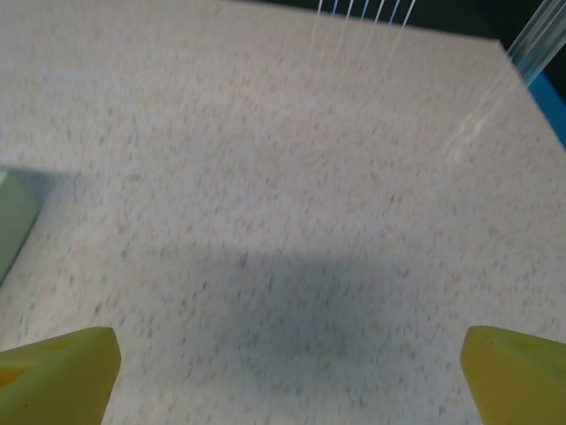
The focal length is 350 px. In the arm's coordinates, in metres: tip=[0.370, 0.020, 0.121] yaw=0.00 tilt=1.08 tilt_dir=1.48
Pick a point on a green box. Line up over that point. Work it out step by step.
Green box: pixel (19, 208)
Where the gripper would land: (255, 401)
Gap right in the image ≈ -0.148 m
Gap up in the image ≈ 0.098 m
Image right, in the arm's axes = (cos(yaw), sin(yaw)) = (cos(0.00), sin(0.00)) = (1.000, 0.000)
Image up, in the arm's axes = (-sin(yaw), cos(yaw)) = (0.000, 1.000)
Move = gap right * image right + gap up * image up = -0.148 * (1.000, 0.000) + 0.098 * (0.000, 1.000) = (-0.148, 0.098) m
Target = tip + move = (0.370, 0.020) + (-0.148, 0.098) = (0.222, 0.118) m
Distance to move = sqrt((-0.148)^2 + 0.098^2) = 0.178 m
Lined up before moving (within 0.02 m)? 0.178 >= 0.02, so no
